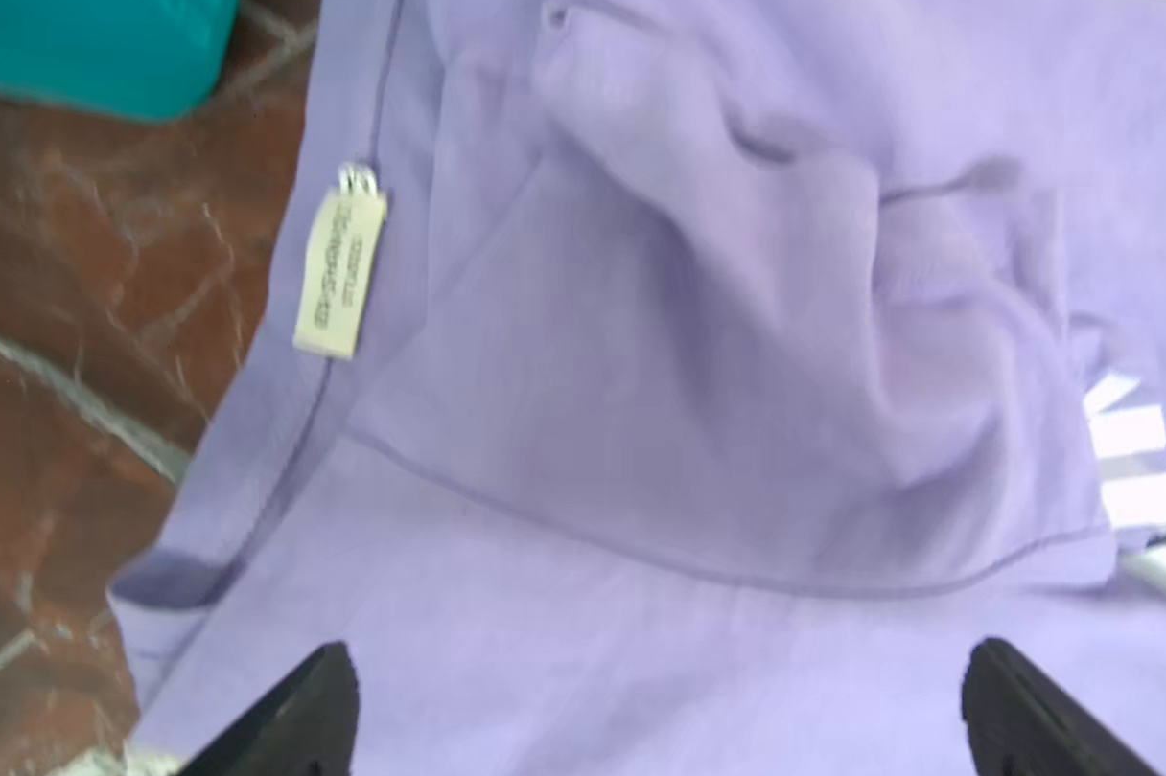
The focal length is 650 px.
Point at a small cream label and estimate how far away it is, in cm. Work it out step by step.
Location: (340, 270)
Endpoints: (317, 354), (362, 164)
Span in pixels = sqrt((362 - 317)^2 + (354 - 164)^2) = 195 px
Actual span: about 4.8 cm
Depth = focal length * actual span / span in pixels = 650 * 4.8 / 195 = 16.0 cm
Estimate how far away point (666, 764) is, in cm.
15.8
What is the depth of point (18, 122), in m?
0.172
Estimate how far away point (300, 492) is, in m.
0.163
